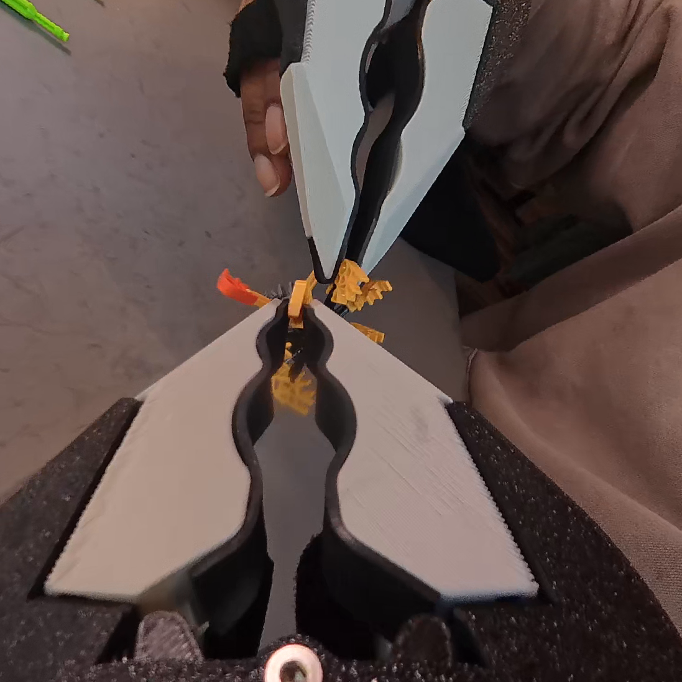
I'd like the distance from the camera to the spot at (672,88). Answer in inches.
It's 13.8 inches away.

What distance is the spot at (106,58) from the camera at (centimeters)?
Around 22.9 centimeters.

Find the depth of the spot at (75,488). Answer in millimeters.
Roughly 74 millimeters from the viewpoint.

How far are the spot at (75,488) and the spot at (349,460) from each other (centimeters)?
4.4 centimeters

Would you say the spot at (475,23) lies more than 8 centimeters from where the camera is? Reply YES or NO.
YES

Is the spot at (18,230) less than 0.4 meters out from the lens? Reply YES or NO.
YES

